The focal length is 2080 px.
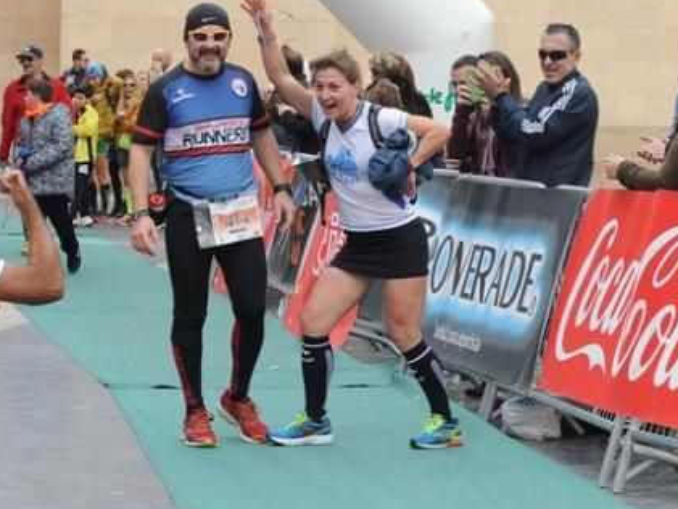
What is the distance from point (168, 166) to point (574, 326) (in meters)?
1.95

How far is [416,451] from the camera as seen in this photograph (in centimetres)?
929

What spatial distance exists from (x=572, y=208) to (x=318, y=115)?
4.11 ft

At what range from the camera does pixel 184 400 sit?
10123mm

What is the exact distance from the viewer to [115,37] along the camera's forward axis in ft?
96.4

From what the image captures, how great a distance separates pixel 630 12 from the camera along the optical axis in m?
29.7

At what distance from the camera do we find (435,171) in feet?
38.9

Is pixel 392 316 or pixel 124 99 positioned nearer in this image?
pixel 392 316

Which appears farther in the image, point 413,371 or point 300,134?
point 300,134

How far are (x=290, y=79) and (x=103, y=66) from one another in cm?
1811

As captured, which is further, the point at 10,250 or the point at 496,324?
the point at 10,250

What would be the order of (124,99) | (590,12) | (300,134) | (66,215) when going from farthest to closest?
(590,12), (124,99), (66,215), (300,134)

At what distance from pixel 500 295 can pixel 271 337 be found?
393 centimetres

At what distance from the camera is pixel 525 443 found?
31.7 feet

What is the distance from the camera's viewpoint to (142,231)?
9.05 m

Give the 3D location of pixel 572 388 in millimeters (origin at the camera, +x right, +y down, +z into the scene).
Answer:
(1036, 596, 9216)

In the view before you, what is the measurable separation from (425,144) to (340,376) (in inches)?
114

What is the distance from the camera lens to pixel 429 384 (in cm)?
943

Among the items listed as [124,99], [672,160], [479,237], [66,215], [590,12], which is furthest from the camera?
[590,12]

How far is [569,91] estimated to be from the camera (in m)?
10.0

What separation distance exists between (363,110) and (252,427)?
5.00ft

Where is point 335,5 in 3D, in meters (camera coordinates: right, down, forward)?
(-0.03, -2.19, 18.24)

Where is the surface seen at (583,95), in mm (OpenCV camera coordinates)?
(1188, -769, 10025)
